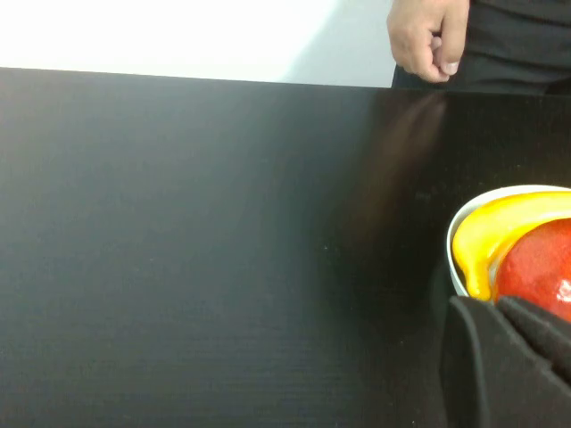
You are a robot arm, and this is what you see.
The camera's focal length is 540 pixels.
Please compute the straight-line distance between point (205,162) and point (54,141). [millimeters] 148 mm
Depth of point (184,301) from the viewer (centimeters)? 33.5 cm
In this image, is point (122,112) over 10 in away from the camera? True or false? True
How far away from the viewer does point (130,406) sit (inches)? 11.2 in
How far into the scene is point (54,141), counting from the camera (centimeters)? 48.9 cm
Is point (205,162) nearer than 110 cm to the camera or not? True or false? True
